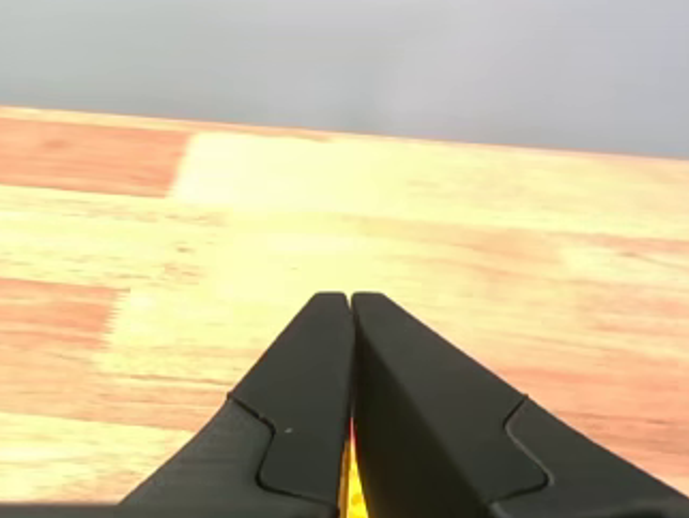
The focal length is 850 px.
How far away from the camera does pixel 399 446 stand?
0.083 meters

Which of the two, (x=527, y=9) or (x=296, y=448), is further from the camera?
(x=527, y=9)

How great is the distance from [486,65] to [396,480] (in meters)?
0.985

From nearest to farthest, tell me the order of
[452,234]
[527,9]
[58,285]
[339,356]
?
[339,356], [58,285], [452,234], [527,9]

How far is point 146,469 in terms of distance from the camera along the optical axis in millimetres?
289

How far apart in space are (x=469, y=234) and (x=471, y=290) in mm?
46

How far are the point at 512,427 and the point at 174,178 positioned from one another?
1.295 feet

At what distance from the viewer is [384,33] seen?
1.001 m

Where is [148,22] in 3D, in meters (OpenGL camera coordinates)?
(-0.239, 0.289, -0.997)

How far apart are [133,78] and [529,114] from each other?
0.498 meters

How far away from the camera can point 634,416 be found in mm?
332

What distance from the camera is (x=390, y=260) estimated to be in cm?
40.4

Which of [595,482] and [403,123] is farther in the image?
[403,123]

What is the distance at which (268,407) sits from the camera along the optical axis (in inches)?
2.89

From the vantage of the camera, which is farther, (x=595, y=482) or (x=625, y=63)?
(x=625, y=63)

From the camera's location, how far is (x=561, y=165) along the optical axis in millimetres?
496

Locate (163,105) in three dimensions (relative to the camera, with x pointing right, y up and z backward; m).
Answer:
(-0.232, 0.197, -1.060)

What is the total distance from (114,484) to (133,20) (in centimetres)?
82.2

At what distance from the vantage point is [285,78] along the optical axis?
3.400 ft

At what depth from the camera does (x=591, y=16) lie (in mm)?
982

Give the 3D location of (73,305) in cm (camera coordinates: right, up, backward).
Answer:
(-11.5, -1.9, -35.5)

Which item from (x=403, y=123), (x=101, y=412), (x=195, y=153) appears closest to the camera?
(x=101, y=412)

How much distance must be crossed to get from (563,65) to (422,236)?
26.57 inches
